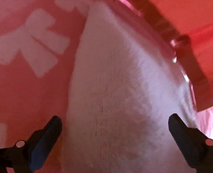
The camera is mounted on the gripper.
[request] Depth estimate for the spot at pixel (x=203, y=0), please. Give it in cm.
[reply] Around 19.6 centimeters.
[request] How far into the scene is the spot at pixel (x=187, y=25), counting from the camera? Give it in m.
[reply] Around 0.281 meters.
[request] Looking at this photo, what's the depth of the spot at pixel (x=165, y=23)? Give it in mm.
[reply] Around 311 millimeters.
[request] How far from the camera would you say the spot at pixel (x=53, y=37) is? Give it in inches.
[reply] Around 6.3 inches.
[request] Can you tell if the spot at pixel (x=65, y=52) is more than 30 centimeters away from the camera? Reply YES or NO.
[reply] NO.
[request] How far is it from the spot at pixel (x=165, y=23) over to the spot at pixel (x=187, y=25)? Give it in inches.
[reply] Around 2.6 inches.
